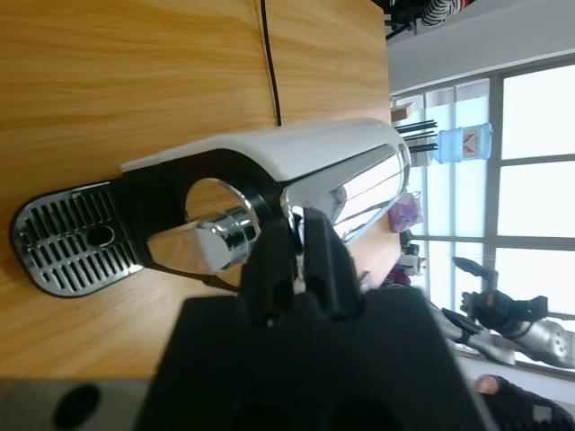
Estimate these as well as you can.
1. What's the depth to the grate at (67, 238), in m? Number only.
0.206
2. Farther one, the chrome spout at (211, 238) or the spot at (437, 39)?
spot at (437, 39)
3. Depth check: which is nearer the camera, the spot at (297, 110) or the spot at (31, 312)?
spot at (31, 312)
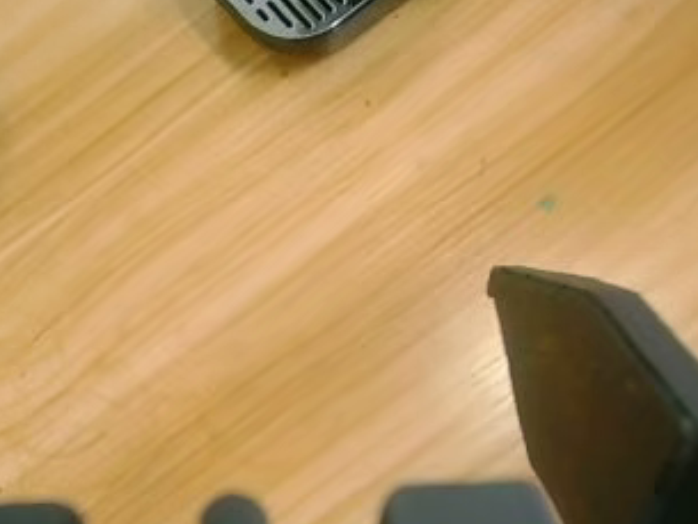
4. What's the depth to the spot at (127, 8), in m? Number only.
0.346
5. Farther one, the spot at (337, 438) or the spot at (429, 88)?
spot at (429, 88)
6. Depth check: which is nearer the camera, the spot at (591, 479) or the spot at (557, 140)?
spot at (591, 479)
